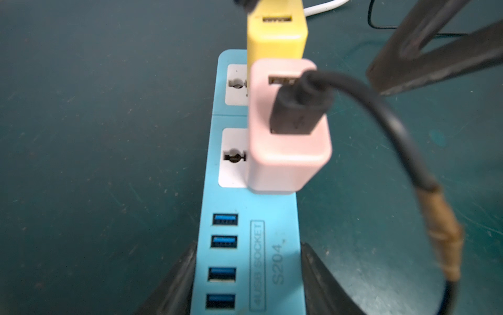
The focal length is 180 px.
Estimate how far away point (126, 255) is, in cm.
10.6
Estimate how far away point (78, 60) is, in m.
0.168
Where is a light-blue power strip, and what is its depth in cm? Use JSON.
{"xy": [264, 289], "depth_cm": 7.7}
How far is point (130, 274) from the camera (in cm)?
10.2
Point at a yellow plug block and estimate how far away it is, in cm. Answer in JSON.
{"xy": [276, 35], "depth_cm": 7.1}
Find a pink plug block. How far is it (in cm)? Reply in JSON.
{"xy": [285, 160], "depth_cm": 5.9}
